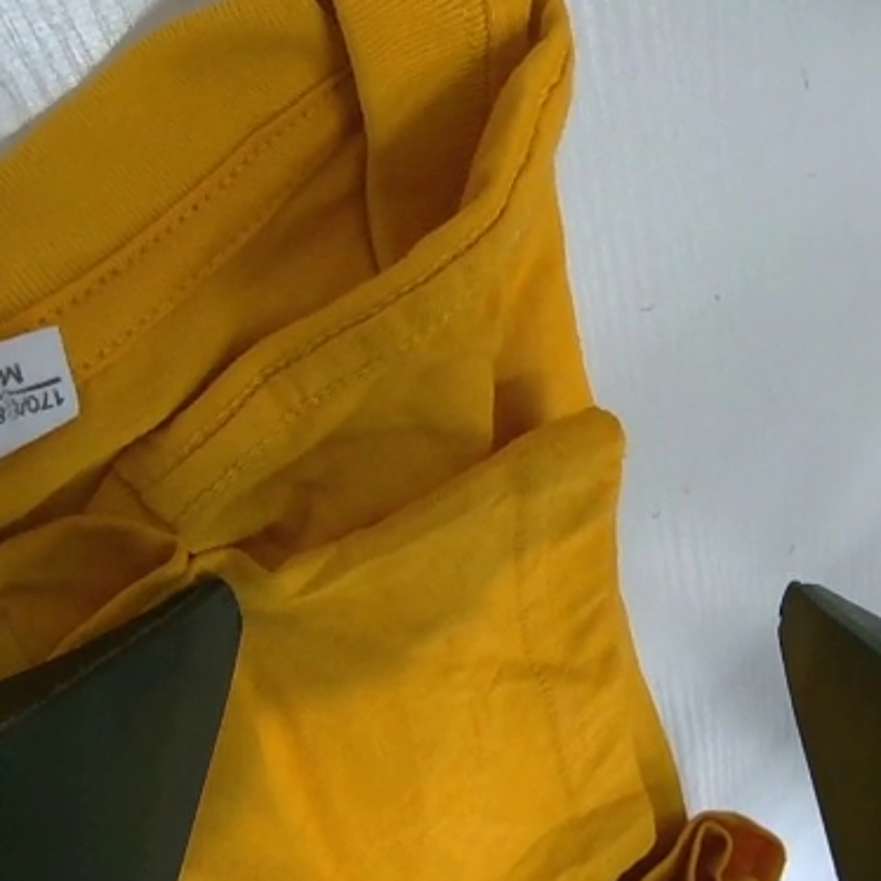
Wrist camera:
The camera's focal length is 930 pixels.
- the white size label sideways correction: Left: 61mm
